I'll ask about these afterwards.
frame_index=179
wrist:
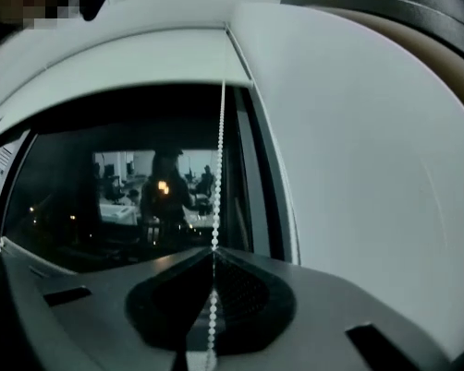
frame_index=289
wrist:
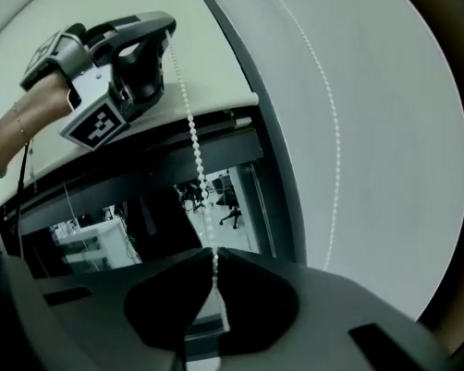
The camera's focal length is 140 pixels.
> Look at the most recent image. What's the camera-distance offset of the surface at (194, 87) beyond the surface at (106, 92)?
roughly 0.133 m
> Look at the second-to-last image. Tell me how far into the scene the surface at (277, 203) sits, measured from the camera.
roughly 0.240 m
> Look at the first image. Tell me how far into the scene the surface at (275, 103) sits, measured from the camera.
roughly 0.291 m
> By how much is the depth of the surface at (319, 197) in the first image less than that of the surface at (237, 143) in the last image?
0.085 m
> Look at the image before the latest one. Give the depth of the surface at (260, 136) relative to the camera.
roughly 0.303 m
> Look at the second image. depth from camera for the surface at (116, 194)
roughly 0.200 m
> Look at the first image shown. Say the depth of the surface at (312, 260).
roughly 0.185 m
